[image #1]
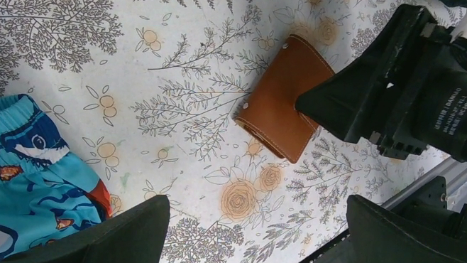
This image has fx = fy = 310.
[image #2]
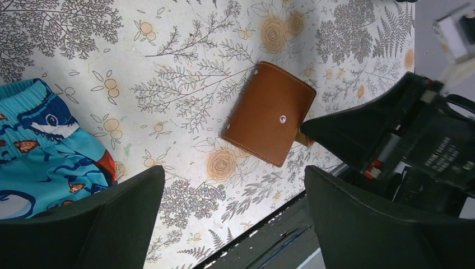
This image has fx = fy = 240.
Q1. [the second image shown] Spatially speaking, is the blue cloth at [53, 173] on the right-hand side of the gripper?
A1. No.

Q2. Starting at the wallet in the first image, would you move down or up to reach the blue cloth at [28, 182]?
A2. down

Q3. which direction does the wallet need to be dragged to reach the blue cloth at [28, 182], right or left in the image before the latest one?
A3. left

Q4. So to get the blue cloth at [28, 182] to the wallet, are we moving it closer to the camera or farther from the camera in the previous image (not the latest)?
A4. farther

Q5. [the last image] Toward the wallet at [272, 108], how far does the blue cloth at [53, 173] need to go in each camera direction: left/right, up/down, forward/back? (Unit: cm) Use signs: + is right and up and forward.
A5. [17.8, 6.1, 10.0]

